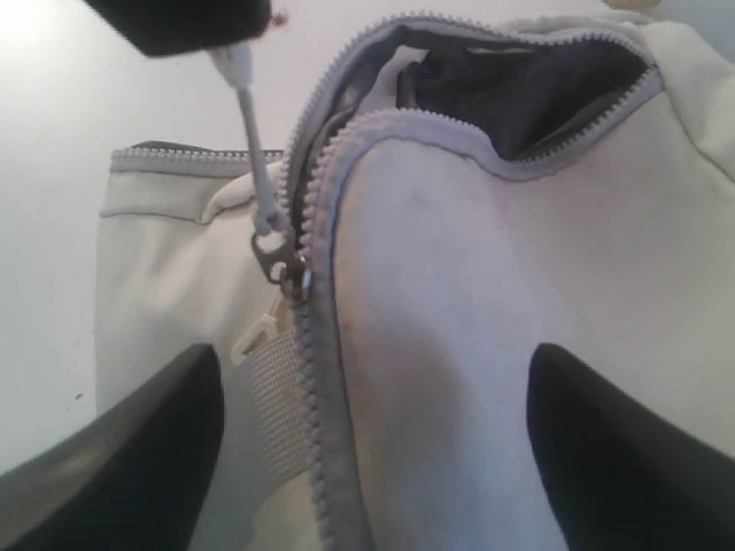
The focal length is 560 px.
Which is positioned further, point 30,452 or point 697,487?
point 30,452

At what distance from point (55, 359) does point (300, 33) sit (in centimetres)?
28.9

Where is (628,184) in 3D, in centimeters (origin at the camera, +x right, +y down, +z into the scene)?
(11.1, -2.8, 24.0)

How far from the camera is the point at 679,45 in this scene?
0.238 meters

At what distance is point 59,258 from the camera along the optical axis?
30.2 cm

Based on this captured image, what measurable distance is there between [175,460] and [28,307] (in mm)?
234

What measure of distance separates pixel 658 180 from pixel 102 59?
0.353m

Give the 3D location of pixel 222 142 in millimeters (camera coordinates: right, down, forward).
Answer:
(-92, -69, 362)

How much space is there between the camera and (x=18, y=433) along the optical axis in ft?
0.827

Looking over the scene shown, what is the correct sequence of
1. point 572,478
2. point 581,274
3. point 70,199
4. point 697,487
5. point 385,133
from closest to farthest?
point 697,487
point 572,478
point 385,133
point 581,274
point 70,199

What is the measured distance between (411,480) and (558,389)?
4.9cm

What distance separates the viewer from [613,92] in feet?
0.808

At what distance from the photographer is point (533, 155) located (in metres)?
0.252

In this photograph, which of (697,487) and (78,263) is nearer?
(697,487)

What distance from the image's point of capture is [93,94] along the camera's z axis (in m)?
0.371

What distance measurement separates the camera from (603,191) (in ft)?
0.798

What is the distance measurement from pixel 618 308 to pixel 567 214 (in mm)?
45

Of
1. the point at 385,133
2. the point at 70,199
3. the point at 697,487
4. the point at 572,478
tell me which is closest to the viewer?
the point at 697,487

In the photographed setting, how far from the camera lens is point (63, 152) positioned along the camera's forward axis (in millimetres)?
341

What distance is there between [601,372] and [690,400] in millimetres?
30

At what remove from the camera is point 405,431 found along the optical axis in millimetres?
138

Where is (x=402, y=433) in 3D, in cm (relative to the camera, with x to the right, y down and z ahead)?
(0.9, 4.4, 13.8)

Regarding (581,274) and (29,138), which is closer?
(581,274)
